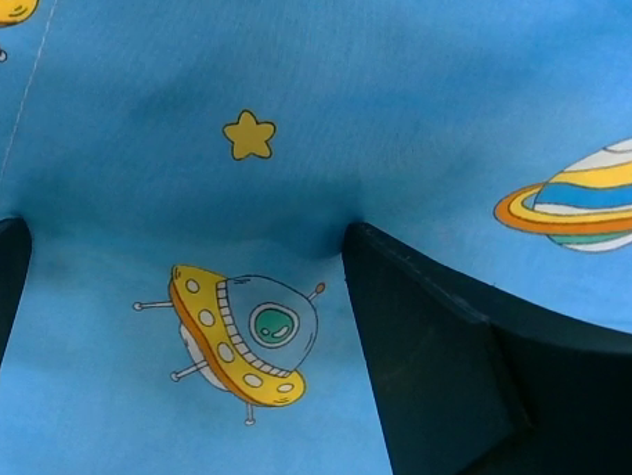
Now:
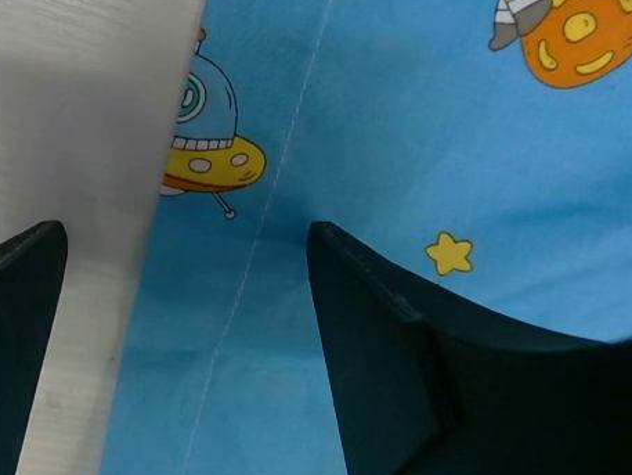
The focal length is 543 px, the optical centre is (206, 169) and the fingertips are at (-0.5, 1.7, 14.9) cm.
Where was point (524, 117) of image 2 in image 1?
out of view
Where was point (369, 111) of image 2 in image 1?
out of view
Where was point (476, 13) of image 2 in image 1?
out of view
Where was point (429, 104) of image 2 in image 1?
out of view
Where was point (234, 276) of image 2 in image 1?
[4, 132]
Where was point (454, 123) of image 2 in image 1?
out of view
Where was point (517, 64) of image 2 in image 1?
out of view
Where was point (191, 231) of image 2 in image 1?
out of view
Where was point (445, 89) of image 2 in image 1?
out of view
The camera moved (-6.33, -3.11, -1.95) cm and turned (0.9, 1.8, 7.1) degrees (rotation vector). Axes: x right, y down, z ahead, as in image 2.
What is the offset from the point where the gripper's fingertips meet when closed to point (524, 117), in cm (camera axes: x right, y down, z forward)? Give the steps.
Same point in image 1: out of view, so can't triangulate
Depth by eye ≈ 14.5 cm
Right of the camera = (x − centre x) × depth / focal length = (524 − 206) × 14.5 / 543 = 8.5 cm
Down from the camera = (y − centre y) × depth / focal length = (117 − 169) × 14.5 / 543 = -1.4 cm
From the fingertips = (right, down, depth) − fingertips = (8.5, -1.4, 14.5) − (-0.5, 1.7, 14.9) = (9.0, -3.1, -0.4) cm
Would closing now pinch that exact spot? no
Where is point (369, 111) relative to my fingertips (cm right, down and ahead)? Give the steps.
Same point in image 1: out of view, so can't triangulate
Depth by eye ≈ 14.2 cm
Right of the camera = (x − centre x) × depth / focal length = (369 − 206) × 14.2 / 543 = 4.3 cm
Down from the camera = (y − centre y) × depth / focal length = (111 − 169) × 14.2 / 543 = -1.5 cm
From the fingertips = (right, down, depth) − fingertips = (4.3, -1.5, 14.2) − (-0.5, 1.7, 14.9) = (4.8, -3.2, -0.7) cm
Would closing now pinch that exact spot? no
